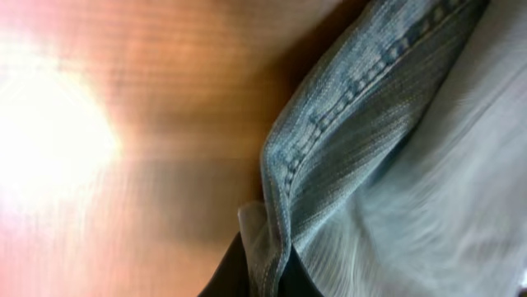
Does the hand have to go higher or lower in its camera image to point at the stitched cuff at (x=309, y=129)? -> up
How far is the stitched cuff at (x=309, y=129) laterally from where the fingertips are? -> right: 1.5 centimetres
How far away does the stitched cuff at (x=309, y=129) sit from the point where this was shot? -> 8.6 centimetres
